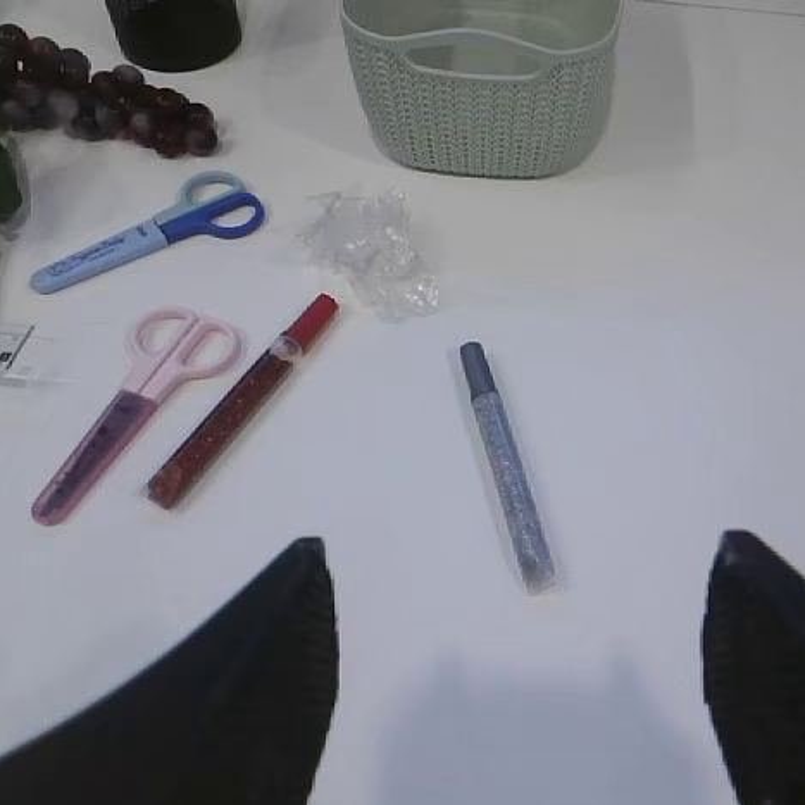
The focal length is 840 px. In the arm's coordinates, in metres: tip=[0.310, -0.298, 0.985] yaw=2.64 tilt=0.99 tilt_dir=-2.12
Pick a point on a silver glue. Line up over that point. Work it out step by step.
Silver glue: at (505, 462)
Where the gripper would land: (463, 776)
Offset right in the picture: about 0.016 m
Offset up in the picture: about 0.126 m
Picture right, in the arm's axes = (cos(yaw), sin(yaw)) = (cos(2.64), sin(2.64)) = (-0.877, 0.481)
Picture up, in the arm's axes = (-sin(yaw), cos(yaw)) = (-0.481, -0.877)
Move = offset right * picture right + offset up * picture up = 0.016 * (-0.877, 0.481) + 0.126 * (-0.481, -0.877) = (-0.075, -0.103) m
Target = tip + move = (0.310, -0.298) + (-0.075, -0.103) = (0.235, -0.401) m
Length of the move = sqrt((-0.075)^2 + (-0.103)^2) = 0.127 m
Lined up before the move (within 0.02 m)? 0.127 >= 0.02, so no
